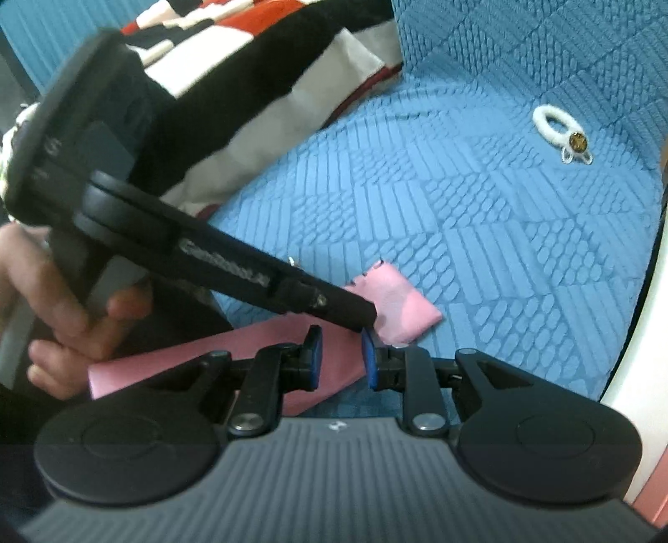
**From where the camera sits, does the spot at pixel [363, 47] lie nearer than the spot at pixel [405, 93]?
[A] Yes [B] No**
A

**Of the spot at pixel [596, 292] and the spot at pixel [442, 243], which lies nearer to the camera?
[A] the spot at pixel [442, 243] [B] the spot at pixel [596, 292]**
B

**Between the spot at pixel [416, 161] and the spot at pixel [396, 366], which is further from where the shot was taken?
[A] the spot at pixel [396, 366] [B] the spot at pixel [416, 161]**
B

**60 cm: is the spot at pixel [315, 76] farther than that from the camera?
[A] Yes [B] No**
B

**Length of the straight line joining the spot at pixel [405, 93] and the spot at pixel [396, 366]?
[A] 144.1 cm [B] 37.5 cm [C] 73.5 cm**
B

